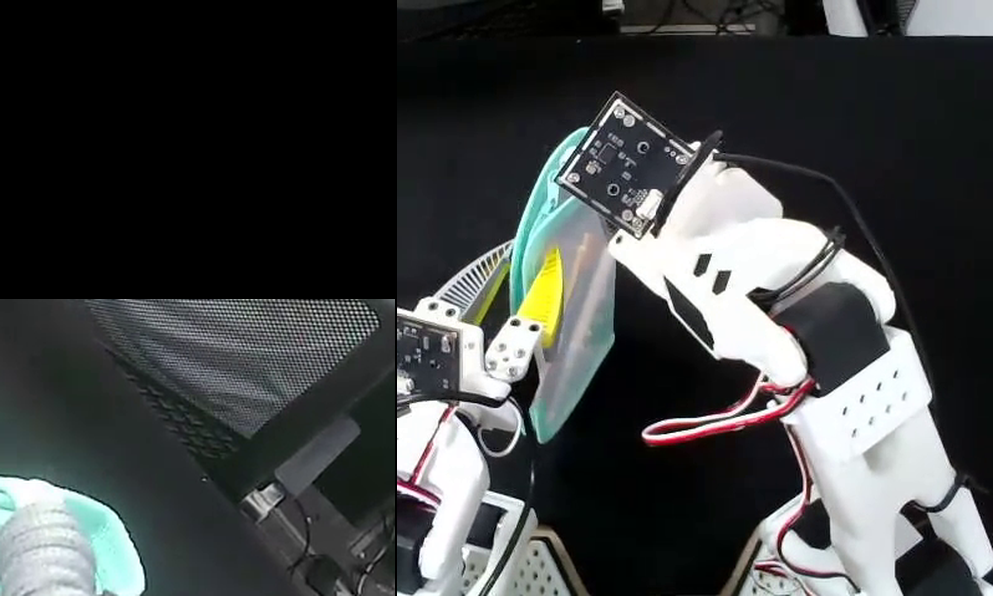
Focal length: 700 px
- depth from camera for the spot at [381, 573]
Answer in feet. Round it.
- 5 feet
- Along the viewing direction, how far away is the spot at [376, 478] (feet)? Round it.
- 5 feet
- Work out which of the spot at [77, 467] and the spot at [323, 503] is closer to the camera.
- the spot at [77, 467]
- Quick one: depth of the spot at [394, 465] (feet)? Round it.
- 5 feet
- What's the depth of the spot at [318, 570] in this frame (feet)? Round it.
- 4 feet
